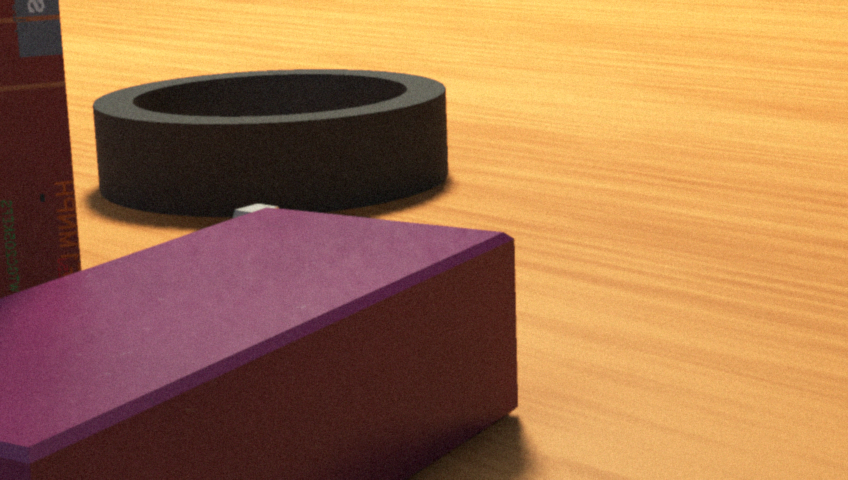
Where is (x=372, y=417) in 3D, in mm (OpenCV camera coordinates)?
(-7, 25, 240)

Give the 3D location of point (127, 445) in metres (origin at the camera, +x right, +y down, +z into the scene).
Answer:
(-0.034, 0.024, 0.195)

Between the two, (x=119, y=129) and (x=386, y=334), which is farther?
(x=119, y=129)

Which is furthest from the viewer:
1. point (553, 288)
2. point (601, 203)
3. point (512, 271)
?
point (601, 203)

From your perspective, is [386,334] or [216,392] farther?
[386,334]

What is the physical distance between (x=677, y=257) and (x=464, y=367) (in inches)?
4.92

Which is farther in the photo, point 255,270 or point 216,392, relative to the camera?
point 255,270

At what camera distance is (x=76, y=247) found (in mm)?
278

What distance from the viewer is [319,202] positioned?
43.0 cm

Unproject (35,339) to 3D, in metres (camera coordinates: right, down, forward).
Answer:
(-0.051, 0.013, 0.222)

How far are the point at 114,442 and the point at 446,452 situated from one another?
78 mm

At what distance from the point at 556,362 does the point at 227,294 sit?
0.084 metres

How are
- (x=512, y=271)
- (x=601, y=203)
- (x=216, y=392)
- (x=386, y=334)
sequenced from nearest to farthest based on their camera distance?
(x=216, y=392) → (x=386, y=334) → (x=512, y=271) → (x=601, y=203)

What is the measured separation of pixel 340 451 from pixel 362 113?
20.8cm

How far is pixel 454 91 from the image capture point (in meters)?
0.621

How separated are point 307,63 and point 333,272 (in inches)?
18.43

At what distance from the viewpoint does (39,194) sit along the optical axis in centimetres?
27.4

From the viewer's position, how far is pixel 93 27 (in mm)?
874

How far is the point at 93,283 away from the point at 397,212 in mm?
185

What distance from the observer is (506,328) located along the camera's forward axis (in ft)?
0.894

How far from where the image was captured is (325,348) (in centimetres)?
22.8

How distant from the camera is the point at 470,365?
26.3cm

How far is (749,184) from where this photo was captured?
44.7 cm
